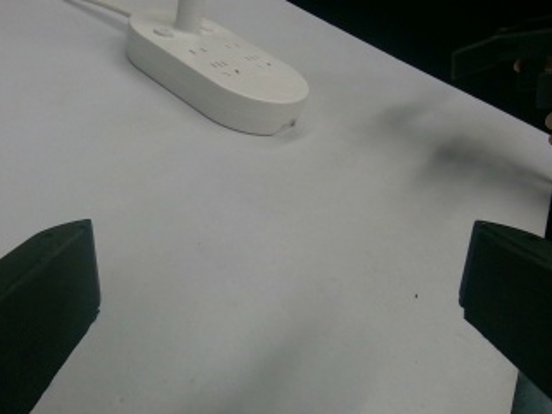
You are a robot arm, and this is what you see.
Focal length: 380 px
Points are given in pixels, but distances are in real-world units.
From pixel (449,332) to pixel (204,292) it is 13.8 cm.
From pixel (397,240) to pixel (133,131) it is 19.4 cm.
From pixel (316,107) to pixel (133,50) it is 17.4 cm.
From the viewpoint, pixel (133,50) is farther than pixel (133,131) by approximately 5.9 cm.
The camera depth at pixel (397,240) is 25.9 cm.
The camera depth at pixel (449,332) is 21.5 cm.
Pixel (316,107) has a depth from the camera of 36.8 cm.
